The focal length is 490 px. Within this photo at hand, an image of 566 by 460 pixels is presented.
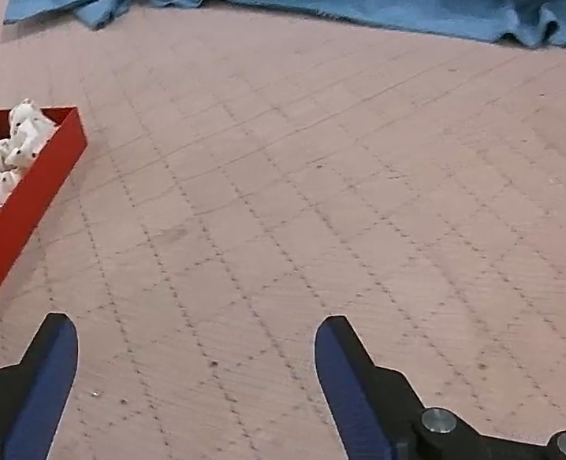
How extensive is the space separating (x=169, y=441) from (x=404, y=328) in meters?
0.127

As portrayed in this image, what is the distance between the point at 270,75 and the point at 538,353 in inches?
12.51

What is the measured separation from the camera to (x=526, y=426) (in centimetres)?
19.6

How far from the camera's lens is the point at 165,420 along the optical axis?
8.11 inches

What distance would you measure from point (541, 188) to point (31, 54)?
55.3 cm

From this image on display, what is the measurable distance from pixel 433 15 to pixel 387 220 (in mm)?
323

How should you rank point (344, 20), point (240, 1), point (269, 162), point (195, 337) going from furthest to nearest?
point (240, 1) > point (344, 20) > point (269, 162) > point (195, 337)

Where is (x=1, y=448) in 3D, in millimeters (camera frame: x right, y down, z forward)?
(-44, 38, 64)

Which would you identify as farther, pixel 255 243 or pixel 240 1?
pixel 240 1

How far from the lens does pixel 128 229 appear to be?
11.56 inches

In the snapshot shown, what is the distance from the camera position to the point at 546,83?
39.8cm

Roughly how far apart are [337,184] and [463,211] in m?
0.085

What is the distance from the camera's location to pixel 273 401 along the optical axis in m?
0.214

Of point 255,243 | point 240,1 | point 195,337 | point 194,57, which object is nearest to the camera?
point 195,337

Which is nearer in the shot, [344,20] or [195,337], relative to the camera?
[195,337]

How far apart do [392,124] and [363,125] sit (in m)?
0.023

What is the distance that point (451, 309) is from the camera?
0.246 m

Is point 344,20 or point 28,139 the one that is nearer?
point 28,139

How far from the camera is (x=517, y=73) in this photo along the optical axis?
1.349ft

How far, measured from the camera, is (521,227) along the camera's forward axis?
0.931 feet

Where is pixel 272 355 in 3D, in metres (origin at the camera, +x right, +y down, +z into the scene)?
(-0.004, 0.061, 0.231)

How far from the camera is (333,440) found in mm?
199

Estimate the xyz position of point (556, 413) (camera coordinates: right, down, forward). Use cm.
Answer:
(13.8, 9.0, 19.8)
